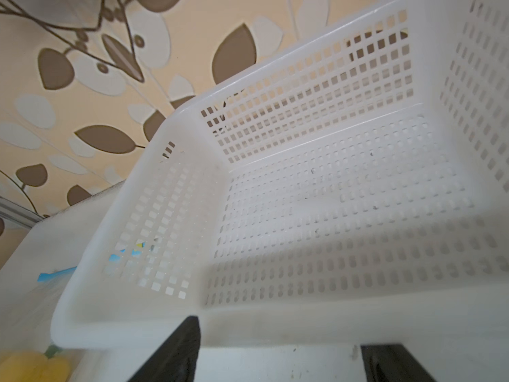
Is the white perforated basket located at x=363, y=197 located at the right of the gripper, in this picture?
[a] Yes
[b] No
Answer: a
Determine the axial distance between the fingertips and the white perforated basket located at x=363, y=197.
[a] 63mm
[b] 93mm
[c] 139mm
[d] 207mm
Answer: c
